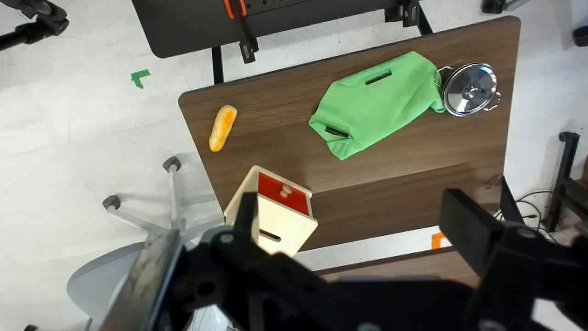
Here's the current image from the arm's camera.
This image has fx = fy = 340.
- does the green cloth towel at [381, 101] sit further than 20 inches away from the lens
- Yep
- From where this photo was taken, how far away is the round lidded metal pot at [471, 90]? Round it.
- It's 24 inches away.
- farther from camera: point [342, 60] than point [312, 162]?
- Nope
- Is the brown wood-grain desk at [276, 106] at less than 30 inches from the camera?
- Yep
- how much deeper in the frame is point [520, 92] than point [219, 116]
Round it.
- Close to 30 inches.
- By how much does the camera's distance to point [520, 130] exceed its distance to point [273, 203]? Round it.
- Just about 34 inches.
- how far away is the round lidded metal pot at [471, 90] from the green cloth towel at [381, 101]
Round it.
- About 6 inches apart.
